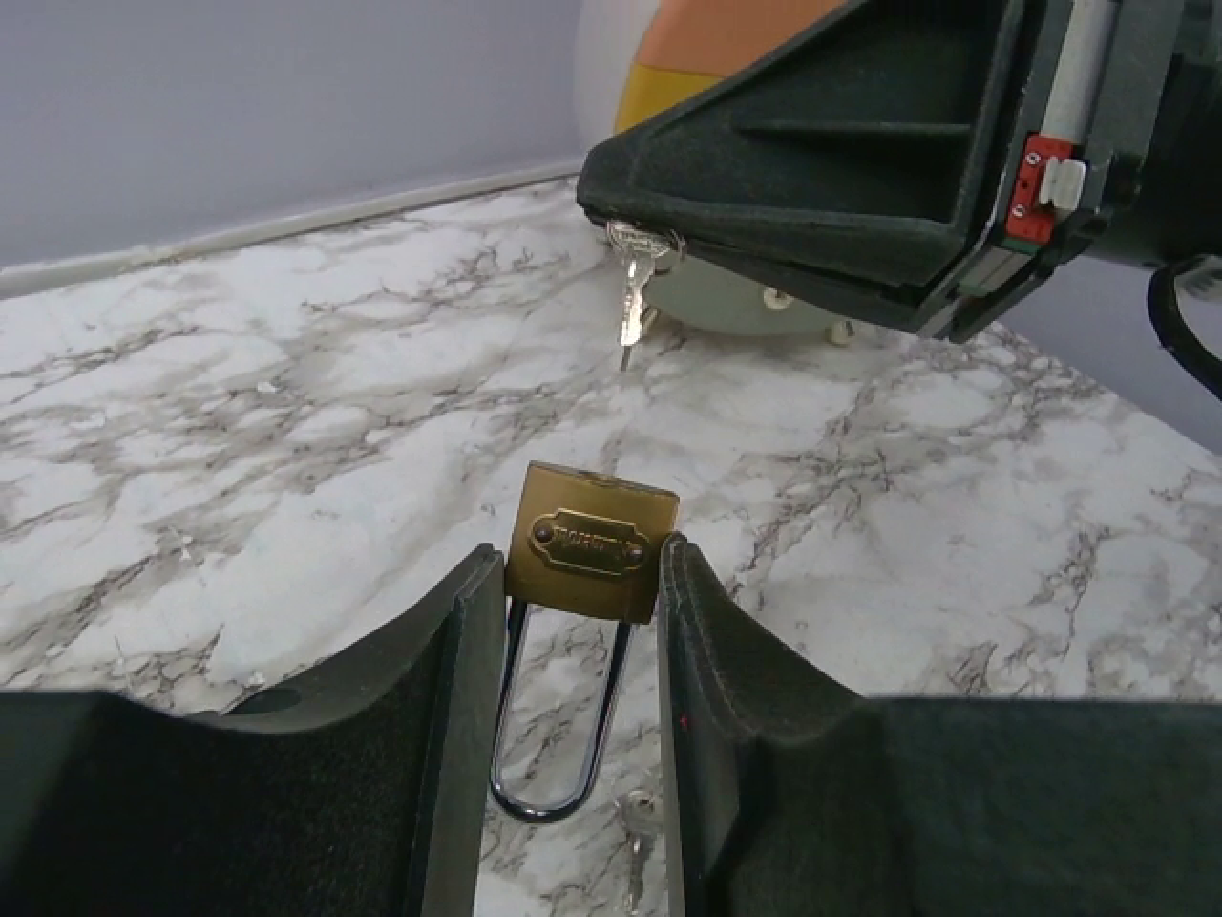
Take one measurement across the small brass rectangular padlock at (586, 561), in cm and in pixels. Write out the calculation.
True span ≈ 2.6 cm
Opposite edges: (576, 612), (605, 475)
Span in the image = √((605 - 576)² + (612 - 475)²) = 140 px
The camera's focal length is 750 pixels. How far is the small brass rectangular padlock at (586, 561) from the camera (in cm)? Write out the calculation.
Depth = focal length × true span / span in the image = 750 × 2.6 / 140 = 13.9 cm
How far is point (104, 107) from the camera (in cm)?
44.9
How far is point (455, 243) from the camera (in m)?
0.56
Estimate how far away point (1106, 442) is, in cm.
51.5
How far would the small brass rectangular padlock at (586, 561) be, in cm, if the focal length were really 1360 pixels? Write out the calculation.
Depth = focal length × true span / span in the image = 1360 × 2.6 / 140 = 25.3 cm
